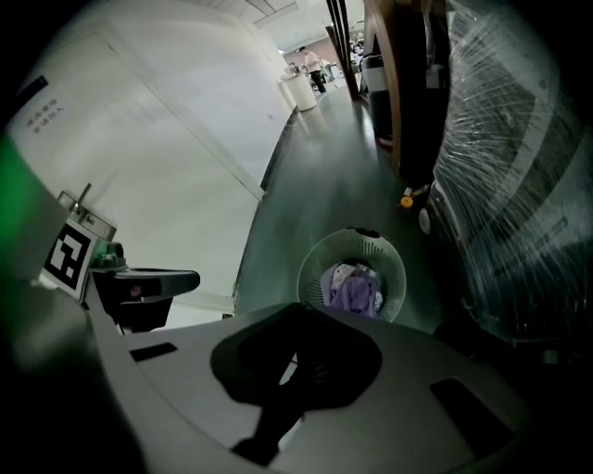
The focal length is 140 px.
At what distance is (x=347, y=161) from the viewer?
1058 millimetres

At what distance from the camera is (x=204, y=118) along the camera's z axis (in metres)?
0.737

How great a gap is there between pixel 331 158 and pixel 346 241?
97.2cm

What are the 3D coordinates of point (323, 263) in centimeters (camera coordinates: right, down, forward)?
(9.4, 11.5, 58.4)

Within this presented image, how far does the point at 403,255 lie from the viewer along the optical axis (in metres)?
0.601

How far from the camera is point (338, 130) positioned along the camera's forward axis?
1.372m

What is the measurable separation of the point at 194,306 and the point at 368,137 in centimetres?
190.2

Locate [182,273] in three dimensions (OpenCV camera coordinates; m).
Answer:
(-0.146, 0.046, 0.140)

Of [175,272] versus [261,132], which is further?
[261,132]

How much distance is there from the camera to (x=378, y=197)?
0.799m

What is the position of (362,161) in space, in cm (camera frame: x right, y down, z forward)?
(48.7, -59.7, 99.1)

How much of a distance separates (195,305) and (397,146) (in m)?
1.538

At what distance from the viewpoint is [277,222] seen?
3.504ft

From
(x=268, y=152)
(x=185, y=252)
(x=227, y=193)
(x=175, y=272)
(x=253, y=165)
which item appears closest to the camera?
(x=175, y=272)

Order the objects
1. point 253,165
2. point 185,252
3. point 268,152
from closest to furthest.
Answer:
point 185,252
point 253,165
point 268,152

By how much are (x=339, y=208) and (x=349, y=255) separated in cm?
37.4

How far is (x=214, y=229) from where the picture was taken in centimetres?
85.1

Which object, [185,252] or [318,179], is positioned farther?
[318,179]

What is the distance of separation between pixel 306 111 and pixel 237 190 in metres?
2.433

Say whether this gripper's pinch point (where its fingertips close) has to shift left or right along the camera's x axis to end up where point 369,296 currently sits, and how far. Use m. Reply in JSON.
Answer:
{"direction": "right", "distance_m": 0.254}

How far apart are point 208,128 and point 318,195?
995 millimetres

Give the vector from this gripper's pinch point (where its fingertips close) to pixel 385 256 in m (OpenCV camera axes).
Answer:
(0.308, 0.021, 0.349)

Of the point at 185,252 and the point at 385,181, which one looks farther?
the point at 385,181

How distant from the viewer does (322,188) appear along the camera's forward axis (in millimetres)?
1033

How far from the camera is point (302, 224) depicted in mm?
955

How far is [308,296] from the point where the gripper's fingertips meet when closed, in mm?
419

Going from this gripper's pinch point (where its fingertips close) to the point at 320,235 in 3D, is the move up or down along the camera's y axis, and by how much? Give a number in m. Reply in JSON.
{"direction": "up", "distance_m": 0.057}
